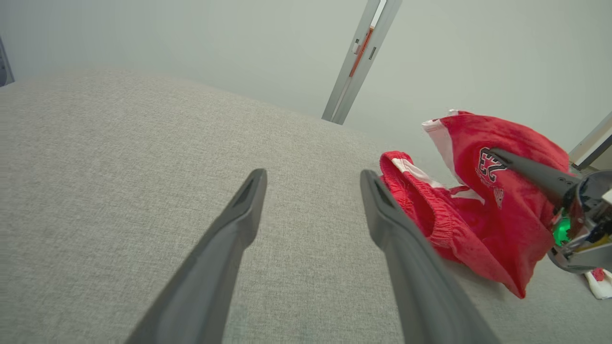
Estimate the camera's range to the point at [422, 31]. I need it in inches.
25.5 inches
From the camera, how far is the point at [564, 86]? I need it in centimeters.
74.6 centimeters
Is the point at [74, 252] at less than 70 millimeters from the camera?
no
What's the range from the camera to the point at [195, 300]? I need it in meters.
0.055 meters
